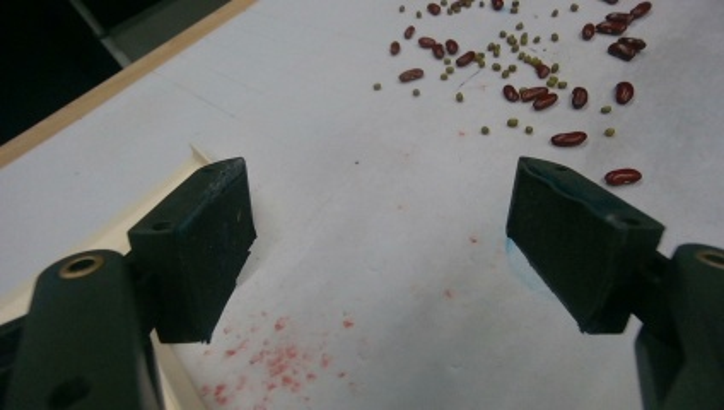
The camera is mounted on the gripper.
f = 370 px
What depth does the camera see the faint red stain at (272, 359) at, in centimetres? 16.1
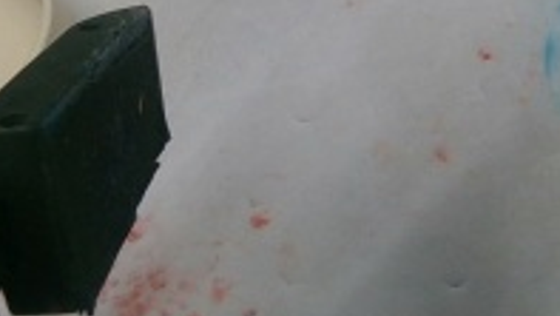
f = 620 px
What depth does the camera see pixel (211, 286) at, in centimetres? 14.8
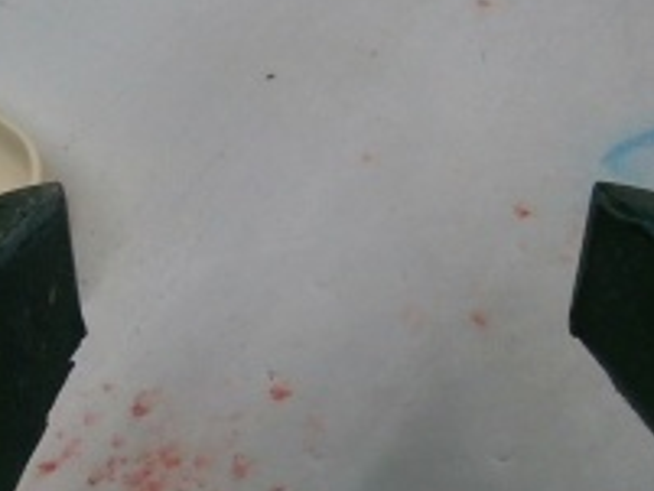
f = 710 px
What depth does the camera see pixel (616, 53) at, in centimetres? 18.4
